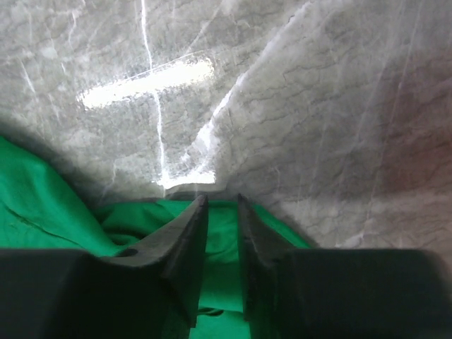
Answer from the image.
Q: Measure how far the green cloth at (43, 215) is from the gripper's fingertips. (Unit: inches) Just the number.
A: 4.2
